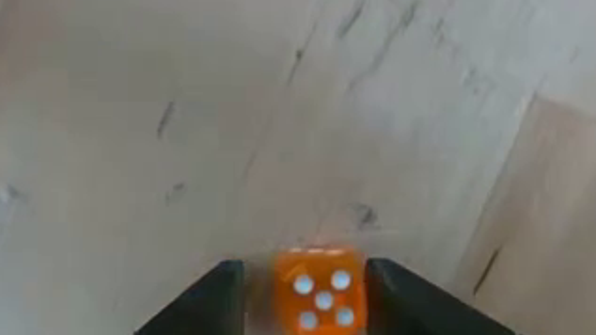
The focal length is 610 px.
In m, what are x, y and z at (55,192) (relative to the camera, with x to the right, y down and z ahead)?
(-0.044, 0.005, 0.106)

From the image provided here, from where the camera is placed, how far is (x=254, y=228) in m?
0.109

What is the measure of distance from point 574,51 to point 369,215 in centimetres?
4.7

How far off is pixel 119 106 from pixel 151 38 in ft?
0.043

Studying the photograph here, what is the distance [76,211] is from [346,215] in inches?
1.92

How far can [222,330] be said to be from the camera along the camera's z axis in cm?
7.7

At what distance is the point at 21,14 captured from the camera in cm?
10.4

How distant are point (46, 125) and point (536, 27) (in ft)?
0.293

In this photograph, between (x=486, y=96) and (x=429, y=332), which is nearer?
(x=429, y=332)

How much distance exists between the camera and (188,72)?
107 millimetres

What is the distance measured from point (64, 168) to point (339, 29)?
5.5cm

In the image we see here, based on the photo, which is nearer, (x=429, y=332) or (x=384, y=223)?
(x=429, y=332)

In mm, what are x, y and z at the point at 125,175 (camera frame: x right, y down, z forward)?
(-31, 2, 107)

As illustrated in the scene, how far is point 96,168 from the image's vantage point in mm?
107

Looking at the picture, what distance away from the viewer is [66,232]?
10.7cm

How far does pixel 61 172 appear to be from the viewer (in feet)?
0.348

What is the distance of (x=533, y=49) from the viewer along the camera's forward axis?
11.2cm

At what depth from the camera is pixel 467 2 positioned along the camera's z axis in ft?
0.364

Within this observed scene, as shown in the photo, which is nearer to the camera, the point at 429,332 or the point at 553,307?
the point at 429,332

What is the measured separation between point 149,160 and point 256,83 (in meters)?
0.024

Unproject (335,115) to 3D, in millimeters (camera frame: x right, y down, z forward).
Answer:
(6, -9, 110)
